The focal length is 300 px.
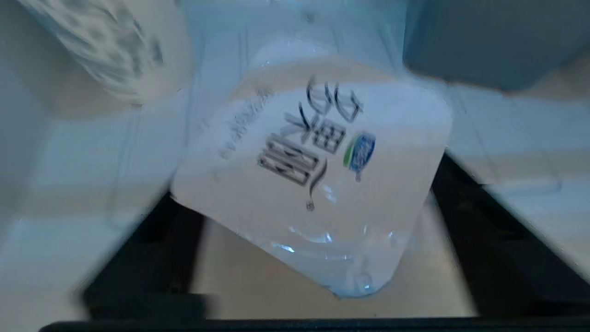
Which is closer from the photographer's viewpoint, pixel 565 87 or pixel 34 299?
pixel 34 299

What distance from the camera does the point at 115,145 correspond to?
0.500 ft

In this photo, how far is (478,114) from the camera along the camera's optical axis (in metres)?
0.163

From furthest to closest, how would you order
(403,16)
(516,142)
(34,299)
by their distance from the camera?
1. (403,16)
2. (516,142)
3. (34,299)

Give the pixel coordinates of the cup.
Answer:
(313, 175)

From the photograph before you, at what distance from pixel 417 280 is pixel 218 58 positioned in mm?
159

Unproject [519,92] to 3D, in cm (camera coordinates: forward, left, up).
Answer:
(16.7, -12.6, 4.2)

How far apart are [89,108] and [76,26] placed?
5.6 cm

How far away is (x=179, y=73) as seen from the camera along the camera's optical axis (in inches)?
6.32

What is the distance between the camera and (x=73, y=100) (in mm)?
158

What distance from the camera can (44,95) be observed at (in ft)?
0.484

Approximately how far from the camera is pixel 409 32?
0.560 ft

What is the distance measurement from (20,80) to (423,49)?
0.196 meters

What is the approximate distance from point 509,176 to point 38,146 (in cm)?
23.0

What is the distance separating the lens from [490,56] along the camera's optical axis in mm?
145

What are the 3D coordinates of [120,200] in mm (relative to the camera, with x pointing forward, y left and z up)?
(140, 81, -16)

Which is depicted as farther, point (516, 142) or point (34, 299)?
point (516, 142)

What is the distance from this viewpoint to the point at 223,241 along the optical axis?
0.441 feet
